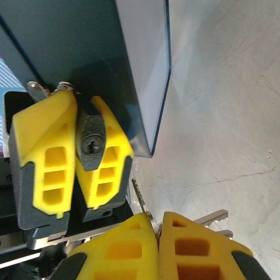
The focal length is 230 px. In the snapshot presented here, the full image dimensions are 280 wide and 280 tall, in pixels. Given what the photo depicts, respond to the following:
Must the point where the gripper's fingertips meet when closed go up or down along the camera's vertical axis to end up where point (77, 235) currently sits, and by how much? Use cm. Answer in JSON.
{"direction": "down", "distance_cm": 2.3}

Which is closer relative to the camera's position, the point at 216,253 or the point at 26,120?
the point at 216,253

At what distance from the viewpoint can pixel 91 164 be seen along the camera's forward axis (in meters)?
0.119

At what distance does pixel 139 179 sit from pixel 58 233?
31.2 centimetres

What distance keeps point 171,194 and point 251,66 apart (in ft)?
0.628

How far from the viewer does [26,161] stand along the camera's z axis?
0.344 ft

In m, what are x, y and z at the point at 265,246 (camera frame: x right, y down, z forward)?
(0.082, 0.070, 0.145)

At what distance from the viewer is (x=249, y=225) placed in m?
0.158

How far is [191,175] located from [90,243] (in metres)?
0.181

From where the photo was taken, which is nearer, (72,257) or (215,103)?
(72,257)

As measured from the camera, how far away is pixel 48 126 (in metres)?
0.107

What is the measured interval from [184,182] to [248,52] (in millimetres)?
153

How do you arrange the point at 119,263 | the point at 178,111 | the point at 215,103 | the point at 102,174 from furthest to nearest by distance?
1. the point at 178,111
2. the point at 215,103
3. the point at 102,174
4. the point at 119,263

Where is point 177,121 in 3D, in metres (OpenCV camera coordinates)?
(0.043, -0.022, 0.261)

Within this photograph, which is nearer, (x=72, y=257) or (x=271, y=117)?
(x=72, y=257)

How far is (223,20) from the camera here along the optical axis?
171mm

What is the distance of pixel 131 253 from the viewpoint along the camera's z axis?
0.073m

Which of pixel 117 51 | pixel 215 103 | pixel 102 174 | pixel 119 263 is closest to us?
pixel 119 263

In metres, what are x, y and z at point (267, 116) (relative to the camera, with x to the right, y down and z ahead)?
(0.079, -0.015, 0.137)

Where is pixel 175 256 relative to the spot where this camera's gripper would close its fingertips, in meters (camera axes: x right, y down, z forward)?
(0.002, -0.004, -0.032)

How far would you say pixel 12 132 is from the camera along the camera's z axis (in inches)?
4.72

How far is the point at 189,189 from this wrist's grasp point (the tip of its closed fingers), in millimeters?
159

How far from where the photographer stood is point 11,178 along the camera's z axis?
0.156 m

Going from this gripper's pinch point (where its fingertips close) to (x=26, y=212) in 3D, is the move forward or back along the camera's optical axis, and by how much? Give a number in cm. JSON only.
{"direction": "forward", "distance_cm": 2.3}

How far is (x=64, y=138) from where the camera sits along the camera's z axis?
0.110 metres

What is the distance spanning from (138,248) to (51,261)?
0.127 meters

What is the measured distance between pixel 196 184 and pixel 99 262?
0.182 m
